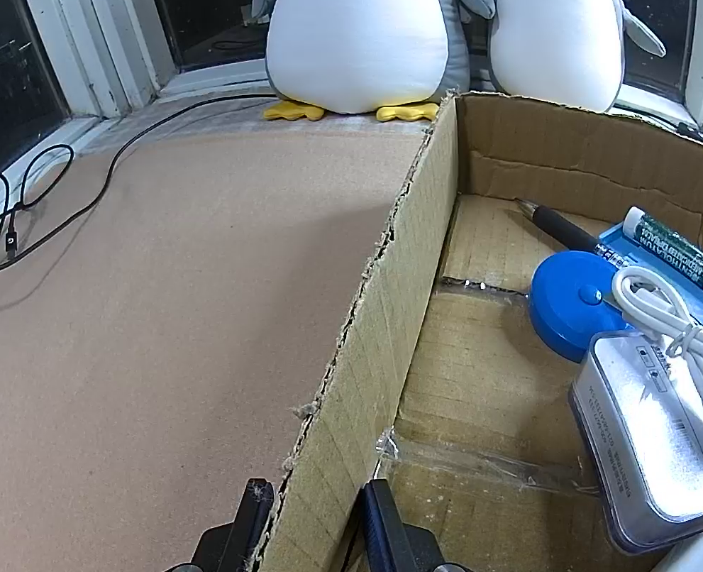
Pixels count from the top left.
nearer item, the point at x=169, y=424 vs the point at x=513, y=35 ... point at x=169, y=424
the point at x=470, y=116 depth value (inches) ... 8.6
point-to-point distance the point at x=154, y=422–the point at x=400, y=59 (inches) ... 12.4
farthest of the point at x=400, y=59 and the point at x=64, y=115 ... point at x=64, y=115
